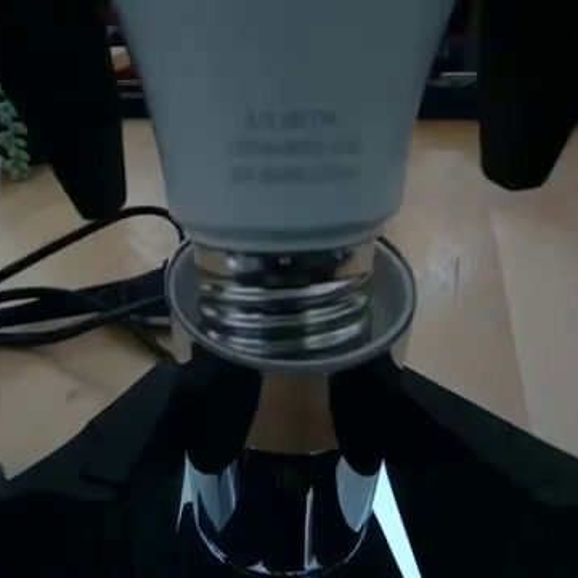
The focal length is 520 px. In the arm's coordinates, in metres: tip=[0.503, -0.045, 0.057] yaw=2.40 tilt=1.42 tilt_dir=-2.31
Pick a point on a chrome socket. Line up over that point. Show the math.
Chrome socket: pixel (280, 472)
Where the gripper would land: (282, 533)
Error right in the image: about -0.002 m
Error up in the image: about -0.024 m, after correcting for the viewing angle (in raw pixels, the point is above the landing spot)
Image right, in the arm's axes = (cos(yaw), sin(yaw)) = (cos(2.40), sin(2.40)) = (-0.737, 0.675)
Image up, in the arm's axes = (-sin(yaw), cos(yaw)) = (-0.675, -0.737)
Move = error right * image right + error up * image up = -0.002 * (-0.737, 0.675) + (-0.024) * (-0.675, -0.737) = (0.018, 0.016) m
Goal = tip + move = (0.503, -0.045) + (0.018, 0.016) = (0.521, -0.029) m
Length of the move = sqrt(0.018^2 + 0.016^2) = 0.024 m
Lined up before the move (within 0.02 m)? 0.024 >= 0.02, so no
